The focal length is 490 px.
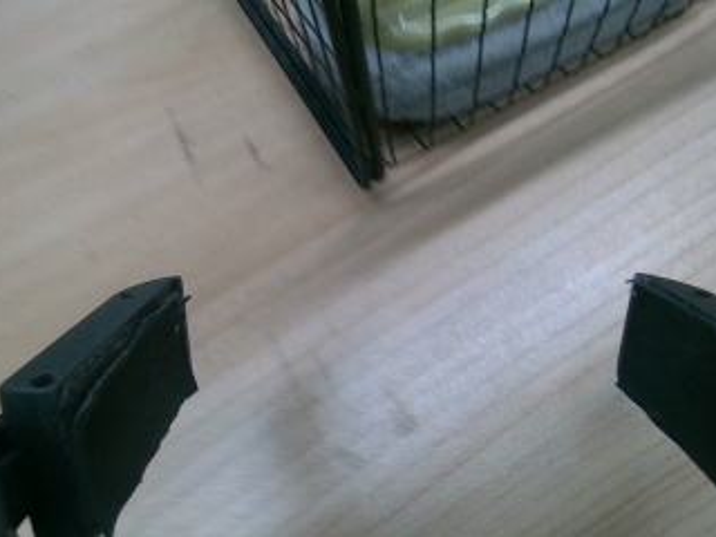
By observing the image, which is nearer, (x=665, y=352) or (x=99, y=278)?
(x=665, y=352)

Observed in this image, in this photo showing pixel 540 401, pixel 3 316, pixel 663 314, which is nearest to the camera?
pixel 663 314

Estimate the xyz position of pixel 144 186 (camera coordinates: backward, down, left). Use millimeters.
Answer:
(-166, -28, 74)

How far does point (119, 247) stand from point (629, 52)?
181mm

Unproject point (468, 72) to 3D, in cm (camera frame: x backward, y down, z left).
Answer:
(-13.9, -5.6, -3.2)

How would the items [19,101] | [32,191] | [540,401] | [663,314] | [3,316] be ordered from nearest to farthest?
[663,314], [540,401], [3,316], [32,191], [19,101]

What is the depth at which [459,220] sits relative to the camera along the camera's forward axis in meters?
0.145

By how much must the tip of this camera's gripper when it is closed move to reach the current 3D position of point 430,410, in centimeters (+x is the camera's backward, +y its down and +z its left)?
(-1.2, 3.0, -1.0)

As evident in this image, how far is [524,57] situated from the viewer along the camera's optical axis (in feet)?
0.475

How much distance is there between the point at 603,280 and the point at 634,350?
0.144ft

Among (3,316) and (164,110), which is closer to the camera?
(3,316)

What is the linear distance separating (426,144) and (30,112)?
158mm

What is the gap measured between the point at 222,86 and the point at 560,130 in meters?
0.121

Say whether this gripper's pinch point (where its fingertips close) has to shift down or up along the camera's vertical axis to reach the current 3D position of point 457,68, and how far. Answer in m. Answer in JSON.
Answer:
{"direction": "up", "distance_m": 0.063}

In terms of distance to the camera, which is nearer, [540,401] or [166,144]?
[540,401]

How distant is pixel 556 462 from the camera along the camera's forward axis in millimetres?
115

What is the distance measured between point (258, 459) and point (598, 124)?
0.141m

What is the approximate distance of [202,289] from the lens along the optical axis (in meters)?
0.147

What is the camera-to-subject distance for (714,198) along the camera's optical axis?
13.7 cm

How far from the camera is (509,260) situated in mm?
138

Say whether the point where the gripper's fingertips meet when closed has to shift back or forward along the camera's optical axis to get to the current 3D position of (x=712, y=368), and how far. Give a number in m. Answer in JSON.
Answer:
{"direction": "back", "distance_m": 0.038}

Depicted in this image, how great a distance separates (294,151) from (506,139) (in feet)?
0.228

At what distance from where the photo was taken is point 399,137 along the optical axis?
0.522ft

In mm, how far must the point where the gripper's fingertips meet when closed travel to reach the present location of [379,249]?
34

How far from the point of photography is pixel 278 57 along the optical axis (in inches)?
7.07

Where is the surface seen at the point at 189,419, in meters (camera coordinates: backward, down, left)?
(-0.131, 0.041, 0.046)

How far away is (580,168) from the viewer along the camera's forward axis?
14.7 centimetres
